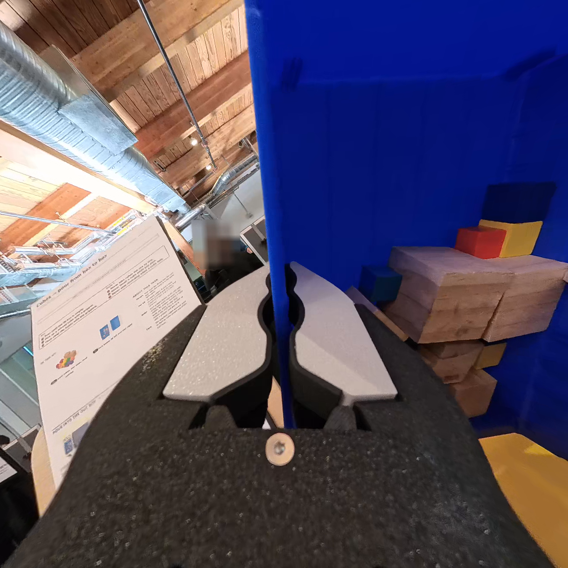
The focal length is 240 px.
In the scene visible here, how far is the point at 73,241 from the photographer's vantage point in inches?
180.82

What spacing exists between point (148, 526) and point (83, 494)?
0.057 feet

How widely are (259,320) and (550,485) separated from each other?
0.974 feet

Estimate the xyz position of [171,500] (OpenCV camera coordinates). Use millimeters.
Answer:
(-20, 39, 42)

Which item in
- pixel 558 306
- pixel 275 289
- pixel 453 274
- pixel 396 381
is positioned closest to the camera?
pixel 396 381

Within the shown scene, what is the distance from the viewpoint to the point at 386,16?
11.5 cm

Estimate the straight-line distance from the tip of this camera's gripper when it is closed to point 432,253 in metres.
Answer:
0.115

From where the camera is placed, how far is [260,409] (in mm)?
240

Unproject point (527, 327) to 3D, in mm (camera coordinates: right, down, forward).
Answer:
(171, 31, 167)

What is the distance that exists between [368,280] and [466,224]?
0.089m

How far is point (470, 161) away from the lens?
174 millimetres

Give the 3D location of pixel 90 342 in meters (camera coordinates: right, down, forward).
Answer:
(-0.300, 0.091, 0.369)

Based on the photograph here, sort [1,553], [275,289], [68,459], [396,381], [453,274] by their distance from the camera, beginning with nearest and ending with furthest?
[396,381], [275,289], [453,274], [68,459], [1,553]

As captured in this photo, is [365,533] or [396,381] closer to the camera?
[365,533]

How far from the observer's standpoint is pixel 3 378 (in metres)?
4.332

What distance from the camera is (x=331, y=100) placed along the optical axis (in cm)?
15.4

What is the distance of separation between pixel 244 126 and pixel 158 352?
5688 millimetres

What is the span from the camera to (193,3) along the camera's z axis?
223.1 centimetres

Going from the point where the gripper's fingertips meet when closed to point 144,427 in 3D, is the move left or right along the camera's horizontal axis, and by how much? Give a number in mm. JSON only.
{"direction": "left", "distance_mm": 32}

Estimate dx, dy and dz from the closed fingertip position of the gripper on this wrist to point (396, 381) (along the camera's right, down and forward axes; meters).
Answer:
(0.033, 0.037, -0.077)

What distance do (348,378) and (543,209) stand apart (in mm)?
203

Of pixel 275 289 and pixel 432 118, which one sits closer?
pixel 275 289

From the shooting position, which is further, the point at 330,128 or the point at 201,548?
the point at 330,128

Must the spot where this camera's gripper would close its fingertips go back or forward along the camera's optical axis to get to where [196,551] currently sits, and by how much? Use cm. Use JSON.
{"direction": "back", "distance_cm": 10.6}

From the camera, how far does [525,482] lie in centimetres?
20.0

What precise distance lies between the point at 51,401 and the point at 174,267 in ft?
0.849

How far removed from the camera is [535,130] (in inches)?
6.40
